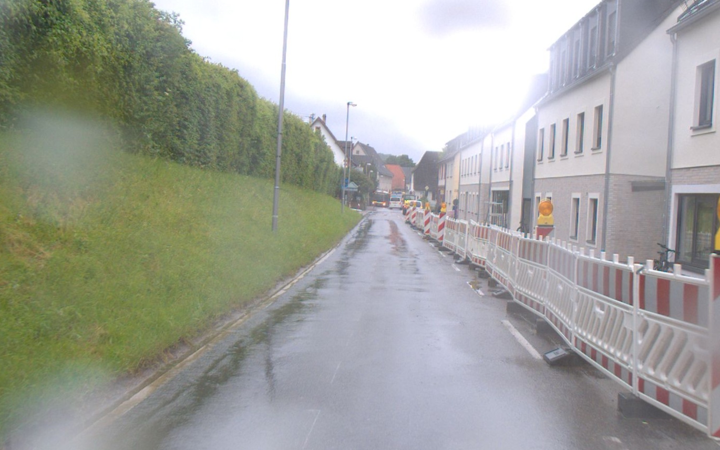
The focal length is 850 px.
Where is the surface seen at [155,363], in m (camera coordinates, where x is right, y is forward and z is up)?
(-1.83, 7.66, -1.18)

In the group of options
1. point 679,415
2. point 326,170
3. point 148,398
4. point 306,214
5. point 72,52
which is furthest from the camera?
point 326,170

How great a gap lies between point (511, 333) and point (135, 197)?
5.83 metres

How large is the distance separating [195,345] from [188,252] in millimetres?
3710

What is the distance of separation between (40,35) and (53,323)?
346 inches

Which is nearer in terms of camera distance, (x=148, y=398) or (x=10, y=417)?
(x=10, y=417)

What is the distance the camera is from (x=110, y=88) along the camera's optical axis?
720 inches

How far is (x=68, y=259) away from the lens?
8.23 m

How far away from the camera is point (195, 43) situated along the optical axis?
75.5ft

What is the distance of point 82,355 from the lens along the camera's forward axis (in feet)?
22.7

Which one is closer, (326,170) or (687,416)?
(687,416)

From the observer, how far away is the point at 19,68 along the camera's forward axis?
1356 cm

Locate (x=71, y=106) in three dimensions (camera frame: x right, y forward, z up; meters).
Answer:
(-5.46, 16.03, 2.14)

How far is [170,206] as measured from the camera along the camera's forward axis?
45.2 ft

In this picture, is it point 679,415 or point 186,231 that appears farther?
point 186,231

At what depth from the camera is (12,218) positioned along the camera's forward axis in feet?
26.5

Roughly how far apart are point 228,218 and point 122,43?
14.9ft

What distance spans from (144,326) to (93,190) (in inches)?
142

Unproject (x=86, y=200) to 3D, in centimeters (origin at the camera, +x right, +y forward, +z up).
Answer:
(-351, 1094, 31)

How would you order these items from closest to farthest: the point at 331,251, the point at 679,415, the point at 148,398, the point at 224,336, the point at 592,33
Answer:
the point at 679,415 → the point at 148,398 → the point at 224,336 → the point at 331,251 → the point at 592,33

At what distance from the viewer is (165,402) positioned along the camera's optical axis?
8.13 metres

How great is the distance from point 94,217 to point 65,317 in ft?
11.5

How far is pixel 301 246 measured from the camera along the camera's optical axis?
22184 mm
